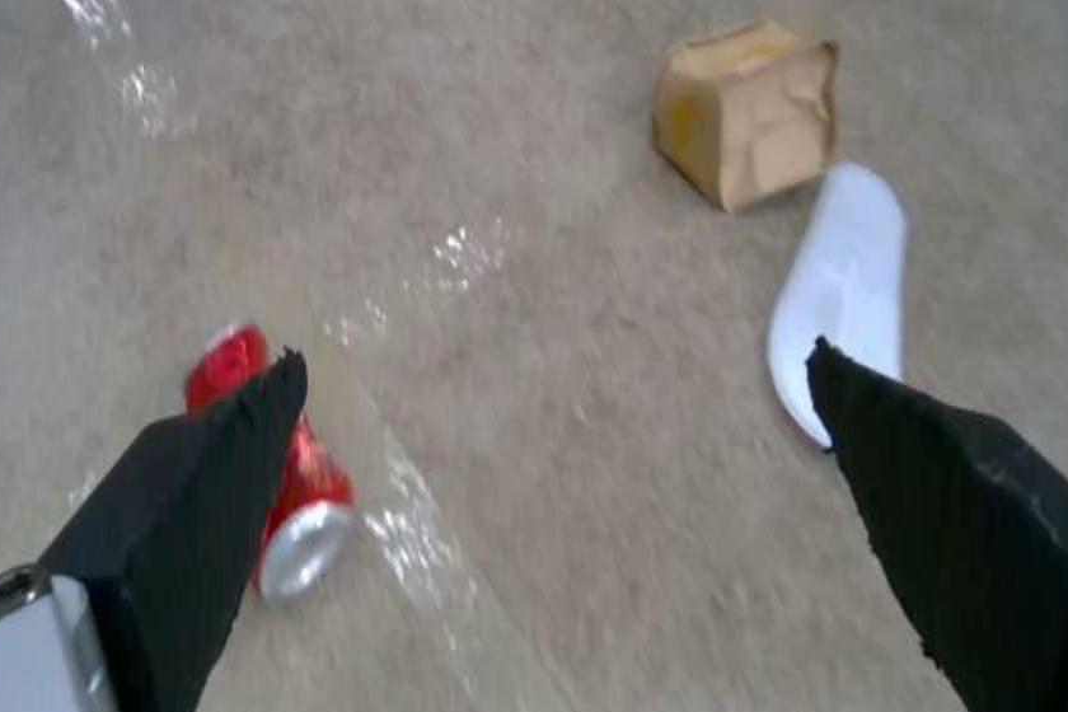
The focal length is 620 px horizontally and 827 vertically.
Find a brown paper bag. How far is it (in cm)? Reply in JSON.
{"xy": [749, 109], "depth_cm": 52.2}
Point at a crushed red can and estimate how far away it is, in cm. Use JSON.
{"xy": [314, 476], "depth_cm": 32.7}
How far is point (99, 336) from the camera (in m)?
0.394
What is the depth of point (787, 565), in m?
0.408
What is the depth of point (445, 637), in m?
0.350
